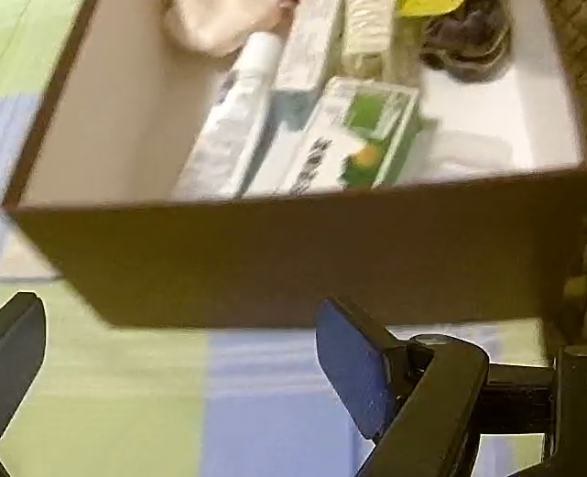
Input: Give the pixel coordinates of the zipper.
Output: not in view
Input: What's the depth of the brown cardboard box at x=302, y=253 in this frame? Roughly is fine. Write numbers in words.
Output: two hundred eighty-four millimetres
